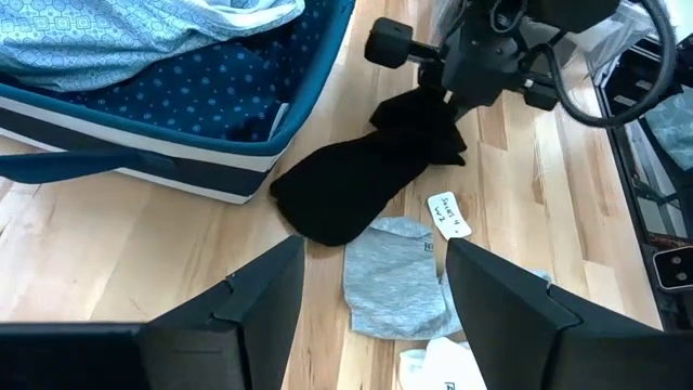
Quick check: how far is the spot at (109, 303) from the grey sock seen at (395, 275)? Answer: It's about 21.3 centimeters.
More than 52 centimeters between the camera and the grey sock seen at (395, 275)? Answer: No.
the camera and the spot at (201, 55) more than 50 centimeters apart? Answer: No.
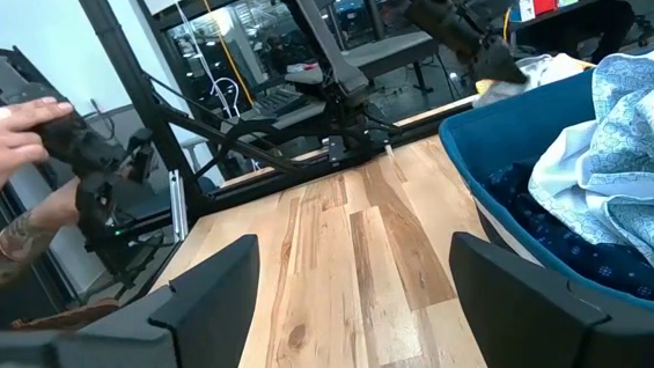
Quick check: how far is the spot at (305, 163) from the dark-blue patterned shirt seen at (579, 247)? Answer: It's about 60.8 centimeters.
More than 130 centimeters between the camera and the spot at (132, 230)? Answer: No.
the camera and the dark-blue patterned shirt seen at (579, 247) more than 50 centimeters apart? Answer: No.
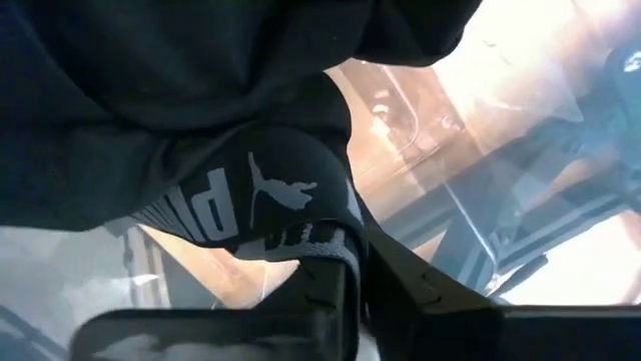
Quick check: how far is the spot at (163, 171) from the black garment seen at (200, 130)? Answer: It's about 2.0 centimeters.
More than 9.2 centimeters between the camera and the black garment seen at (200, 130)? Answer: Yes.
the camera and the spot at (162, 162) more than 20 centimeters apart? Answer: No.
